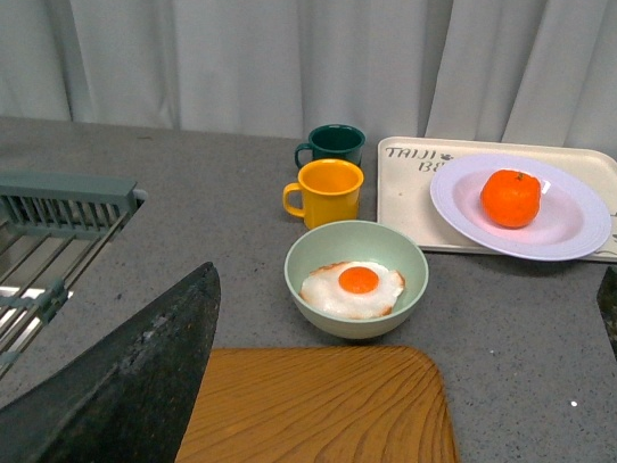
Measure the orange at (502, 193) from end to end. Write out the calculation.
True span ~ 7.1 cm
Edge pixels: (484, 184), (537, 211)
Apparent span = sqrt((537 - 484)**2 + (211 - 184)**2) = 59 px
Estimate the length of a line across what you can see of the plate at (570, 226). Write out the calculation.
True span ~ 22.8 cm
Edge pixels: (430, 184), (610, 229)
Apparent span = sqrt((610 - 430)**2 + (229 - 184)**2) = 186 px
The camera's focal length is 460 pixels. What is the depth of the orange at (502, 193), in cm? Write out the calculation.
Distance = focal length * true span / apparent span = 460 * 7.1 / 59 = 55.4 cm
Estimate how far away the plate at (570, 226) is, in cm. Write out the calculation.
Distance = focal length * true span / apparent span = 460 * 22.8 / 186 = 56.4 cm
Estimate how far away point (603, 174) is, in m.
0.703
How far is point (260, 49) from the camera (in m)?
0.673
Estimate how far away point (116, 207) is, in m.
0.608
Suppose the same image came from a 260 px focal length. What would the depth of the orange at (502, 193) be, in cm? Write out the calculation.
Distance = focal length * true span / apparent span = 260 * 7.1 / 59 = 31.3 cm
